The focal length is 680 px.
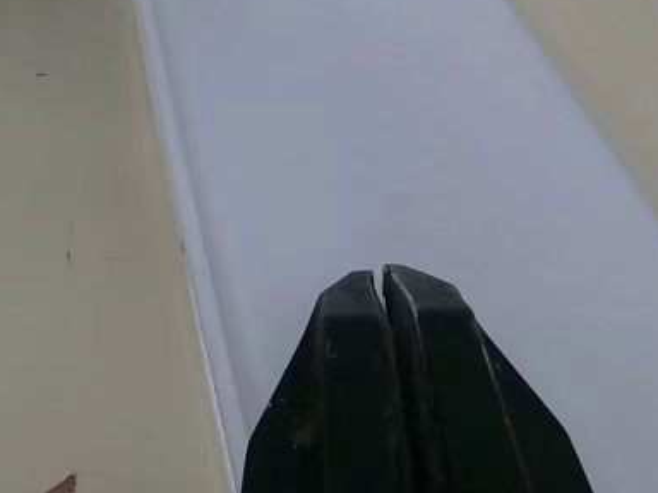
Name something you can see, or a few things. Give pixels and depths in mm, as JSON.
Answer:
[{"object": "case lid", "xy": [408, 136], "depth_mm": 125}]

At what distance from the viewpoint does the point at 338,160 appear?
119 mm

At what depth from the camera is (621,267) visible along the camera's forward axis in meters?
0.12

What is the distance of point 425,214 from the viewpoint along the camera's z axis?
4.58 inches

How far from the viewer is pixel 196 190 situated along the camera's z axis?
116 millimetres

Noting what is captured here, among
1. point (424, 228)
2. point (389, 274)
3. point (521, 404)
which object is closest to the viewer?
point (521, 404)

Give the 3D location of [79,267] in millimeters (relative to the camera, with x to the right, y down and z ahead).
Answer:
(-46, 4, 124)

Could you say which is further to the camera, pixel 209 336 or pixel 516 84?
pixel 516 84

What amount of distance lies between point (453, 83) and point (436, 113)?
10 millimetres

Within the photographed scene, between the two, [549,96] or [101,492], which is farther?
[549,96]

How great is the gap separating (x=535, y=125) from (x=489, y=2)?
0.130 ft

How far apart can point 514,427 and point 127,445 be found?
67 millimetres

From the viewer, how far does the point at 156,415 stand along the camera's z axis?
0.360 feet

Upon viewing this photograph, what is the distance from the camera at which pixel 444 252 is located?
11.4 centimetres

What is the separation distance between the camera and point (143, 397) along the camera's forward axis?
0.365 ft

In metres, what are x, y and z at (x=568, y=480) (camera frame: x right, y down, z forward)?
(0.022, 0.021, 0.062)

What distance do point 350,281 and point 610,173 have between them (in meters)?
0.07

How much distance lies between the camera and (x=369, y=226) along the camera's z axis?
0.11m
